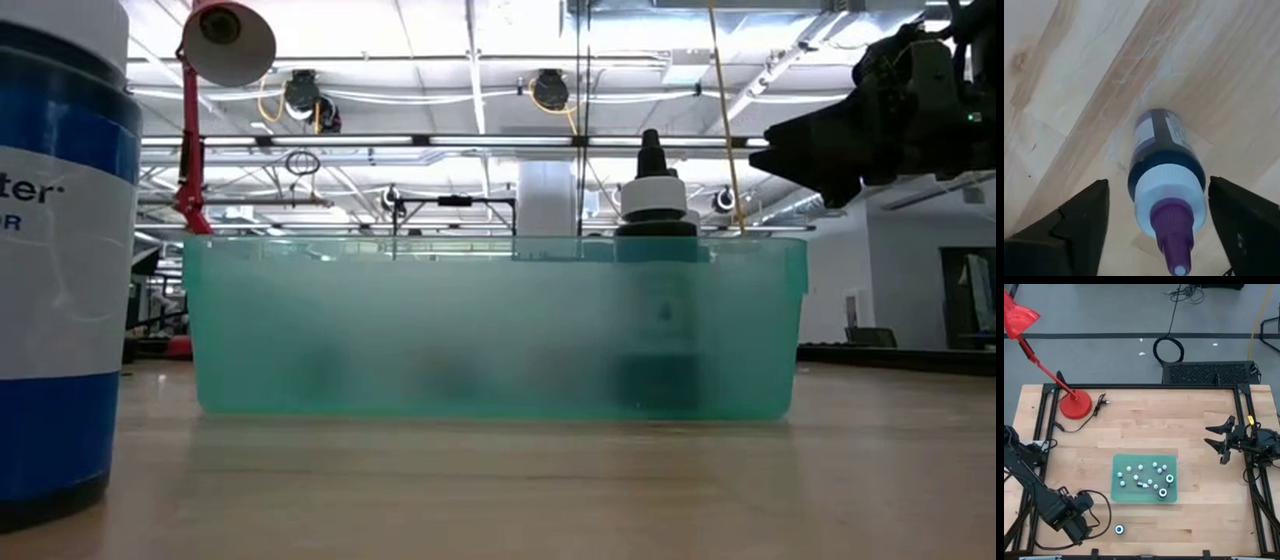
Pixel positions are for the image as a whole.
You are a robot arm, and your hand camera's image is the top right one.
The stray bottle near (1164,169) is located 0.3 inches from the end effector's fingertips.
